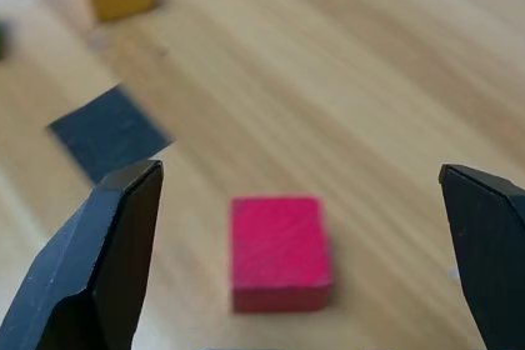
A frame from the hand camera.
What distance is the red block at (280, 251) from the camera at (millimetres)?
Close to 199mm.

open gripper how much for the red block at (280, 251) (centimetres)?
Close to 4.1cm.

